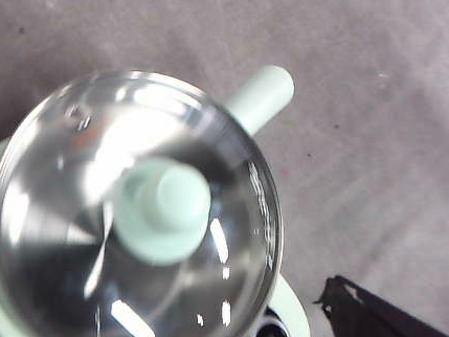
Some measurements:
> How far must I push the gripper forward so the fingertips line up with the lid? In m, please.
About 0.090 meters.
